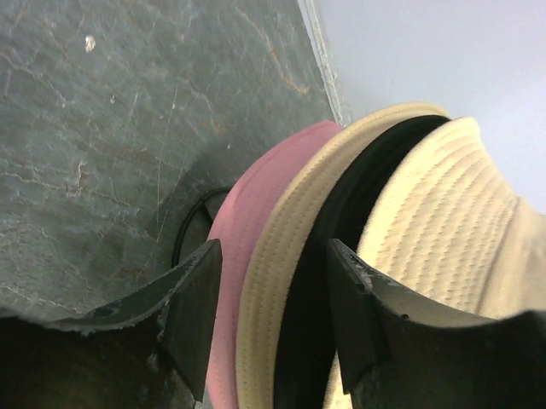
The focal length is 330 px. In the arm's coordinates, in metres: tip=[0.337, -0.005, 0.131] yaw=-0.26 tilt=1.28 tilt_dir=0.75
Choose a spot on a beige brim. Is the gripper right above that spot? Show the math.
Beige brim: at (275, 256)
Spot straight below the gripper: (102, 242)
Offset right in the image ~ 0.005 m
Offset up in the image ~ -0.005 m
Image right, in the arm's axes = (cos(yaw), sin(yaw)) = (cos(-0.26), sin(-0.26)) = (0.966, -0.257)
Image up, in the arm's axes = (-sin(yaw), cos(yaw)) = (0.257, 0.966)
Move = offset right * image right + offset up * image up = 0.005 * (0.966, -0.257) + (-0.005) * (0.257, 0.966) = (0.004, -0.006) m
New position = tip + move = (0.337, -0.005) + (0.004, -0.006) = (0.341, -0.011) m
Length of the move = sqrt(0.004**2 + (-0.006)**2) = 0.007 m
Lined up (within 0.02 m)? 0.007 < 0.02, so yes
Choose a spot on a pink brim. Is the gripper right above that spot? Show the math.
Pink brim: at (241, 217)
Spot straight below the gripper: (102, 242)
Offset right in the image ~ 0.024 m
Offset up in the image ~ 0.015 m
Image right, in the arm's axes = (cos(yaw), sin(yaw)) = (cos(-0.26), sin(-0.26)) = (0.966, -0.257)
Image up, in the arm's axes = (-sin(yaw), cos(yaw)) = (0.257, 0.966)
Move = offset right * image right + offset up * image up = 0.024 * (0.966, -0.257) + 0.015 * (0.257, 0.966) = (0.027, 0.008) m
New position = tip + move = (0.337, -0.005) + (0.027, 0.008) = (0.364, 0.003) m
Length of the move = sqrt(0.027**2 + 0.008**2) = 0.028 m
Lined up (within 0.02 m)? 0.028 >= 0.02, so no
